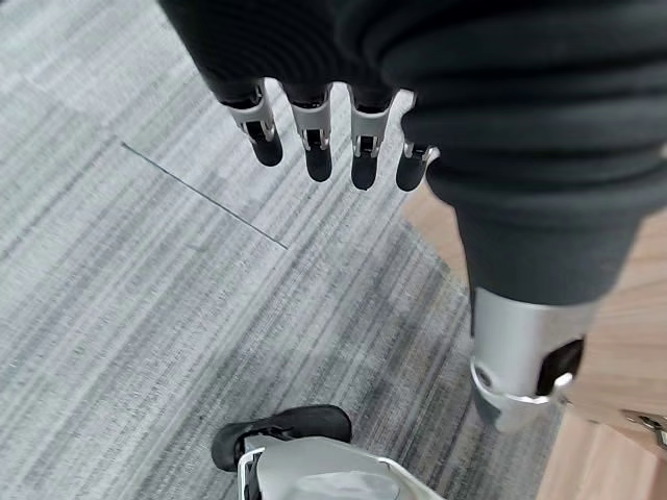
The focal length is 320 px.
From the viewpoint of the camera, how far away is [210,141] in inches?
21.67

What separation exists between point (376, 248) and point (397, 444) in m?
0.302

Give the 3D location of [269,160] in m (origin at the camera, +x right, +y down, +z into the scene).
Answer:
(-0.040, -0.059, 0.181)

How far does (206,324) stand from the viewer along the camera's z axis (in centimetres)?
48.6

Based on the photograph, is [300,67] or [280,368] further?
[280,368]

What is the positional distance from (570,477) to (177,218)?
69.1 centimetres

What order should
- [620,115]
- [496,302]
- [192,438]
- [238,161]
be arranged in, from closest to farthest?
1. [620,115]
2. [496,302]
3. [192,438]
4. [238,161]

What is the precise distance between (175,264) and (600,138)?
0.536 meters

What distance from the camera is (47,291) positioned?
0.466 meters

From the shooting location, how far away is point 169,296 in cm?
48.7

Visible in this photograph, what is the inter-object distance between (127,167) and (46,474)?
0.438 meters

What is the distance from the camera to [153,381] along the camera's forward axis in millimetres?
460

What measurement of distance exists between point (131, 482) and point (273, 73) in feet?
1.791

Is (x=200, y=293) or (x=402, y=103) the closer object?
(x=200, y=293)

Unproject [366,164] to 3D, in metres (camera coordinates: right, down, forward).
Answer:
(0.013, -0.055, 0.174)

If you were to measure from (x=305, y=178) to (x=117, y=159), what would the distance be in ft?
0.970

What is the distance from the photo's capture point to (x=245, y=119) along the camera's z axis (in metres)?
0.142

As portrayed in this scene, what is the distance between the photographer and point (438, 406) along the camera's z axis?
0.509m

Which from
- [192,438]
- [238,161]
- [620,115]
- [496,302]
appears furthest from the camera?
[238,161]

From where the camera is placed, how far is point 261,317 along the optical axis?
500mm

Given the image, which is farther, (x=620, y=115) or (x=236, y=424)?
(x=236, y=424)

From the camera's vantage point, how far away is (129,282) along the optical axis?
48.4 cm

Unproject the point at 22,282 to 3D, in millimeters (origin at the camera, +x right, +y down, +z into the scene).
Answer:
(-450, 21, 464)
